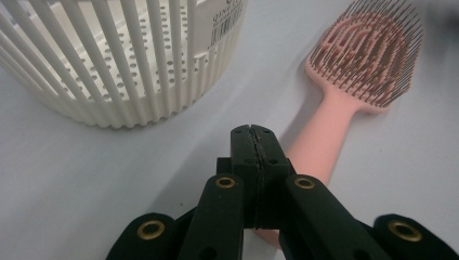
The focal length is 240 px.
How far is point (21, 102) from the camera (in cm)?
14.3
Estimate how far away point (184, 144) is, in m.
0.14
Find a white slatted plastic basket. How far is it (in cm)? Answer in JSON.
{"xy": [97, 53], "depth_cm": 8.9}
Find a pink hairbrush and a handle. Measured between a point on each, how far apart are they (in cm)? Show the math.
Pink hairbrush: pixel (361, 60), depth ≈ 18.1 cm
Handle: pixel (313, 152), depth ≈ 11.3 cm
Offset across the image ≈ 8.9 cm
Depth offset = 18.1 − 11.3 = 6.8 cm
Distance = √(offset across the image² + depth offset²) = √(8.9² + 6.8²) = 11.2 cm
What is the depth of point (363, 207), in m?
0.14
